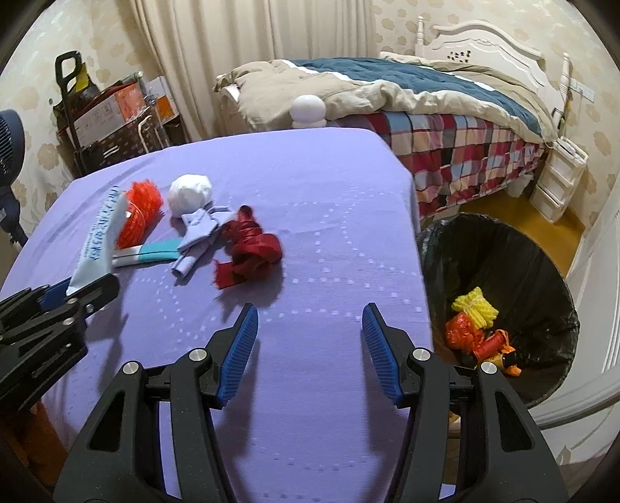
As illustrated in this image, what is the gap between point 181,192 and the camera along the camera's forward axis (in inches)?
7.13

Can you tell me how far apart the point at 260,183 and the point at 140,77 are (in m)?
1.540

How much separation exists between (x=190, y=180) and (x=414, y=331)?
0.210 m

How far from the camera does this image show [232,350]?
81 mm

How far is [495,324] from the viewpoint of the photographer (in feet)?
0.925

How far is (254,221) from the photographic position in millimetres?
164

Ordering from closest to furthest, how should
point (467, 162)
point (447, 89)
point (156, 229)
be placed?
point (156, 229) < point (447, 89) < point (467, 162)

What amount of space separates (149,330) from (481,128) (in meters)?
0.933

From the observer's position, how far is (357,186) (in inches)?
8.44

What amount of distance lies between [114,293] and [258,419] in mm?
127

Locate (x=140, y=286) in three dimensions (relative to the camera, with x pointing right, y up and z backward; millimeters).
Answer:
(-139, -31, -157)

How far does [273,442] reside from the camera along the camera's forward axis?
0.087 metres

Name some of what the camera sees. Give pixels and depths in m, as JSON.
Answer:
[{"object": "bed", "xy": [407, 101], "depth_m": 0.426}, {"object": "black-lined trash bin", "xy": [500, 271], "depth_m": 0.288}]

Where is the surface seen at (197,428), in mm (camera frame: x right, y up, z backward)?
(-29, -46, -43)

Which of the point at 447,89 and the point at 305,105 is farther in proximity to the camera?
the point at 447,89

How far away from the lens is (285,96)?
1.411 ft

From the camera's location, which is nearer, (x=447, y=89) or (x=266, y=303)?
(x=266, y=303)

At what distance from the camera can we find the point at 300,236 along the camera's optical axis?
0.177 metres
